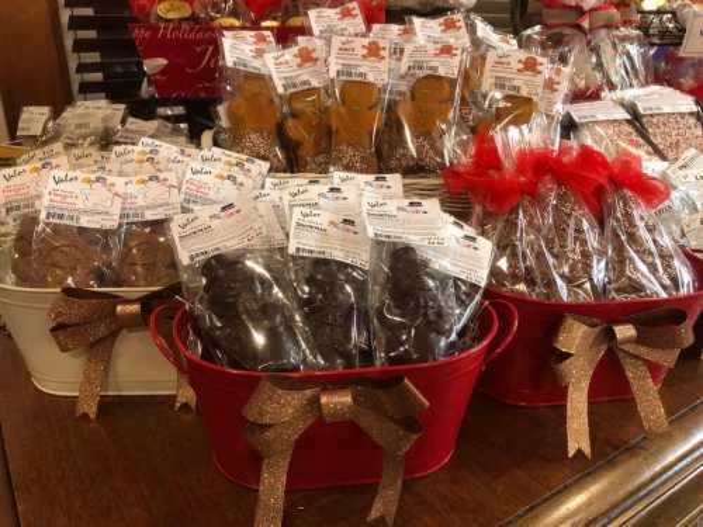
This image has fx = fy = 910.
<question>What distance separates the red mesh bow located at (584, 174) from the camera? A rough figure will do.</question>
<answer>The red mesh bow located at (584, 174) sits about 39 inches away.</answer>
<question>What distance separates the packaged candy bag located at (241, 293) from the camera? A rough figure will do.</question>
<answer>The packaged candy bag located at (241, 293) sits about 34 inches away.</answer>
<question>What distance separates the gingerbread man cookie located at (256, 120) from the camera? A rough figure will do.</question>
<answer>The gingerbread man cookie located at (256, 120) sits about 46 inches away.</answer>
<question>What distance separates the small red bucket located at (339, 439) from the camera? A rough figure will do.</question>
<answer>The small red bucket located at (339, 439) sits about 33 inches away.</answer>
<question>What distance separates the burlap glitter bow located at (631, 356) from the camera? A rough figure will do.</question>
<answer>The burlap glitter bow located at (631, 356) sits about 37 inches away.</answer>
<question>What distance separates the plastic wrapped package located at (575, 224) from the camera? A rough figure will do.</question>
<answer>The plastic wrapped package located at (575, 224) sits about 39 inches away.</answer>
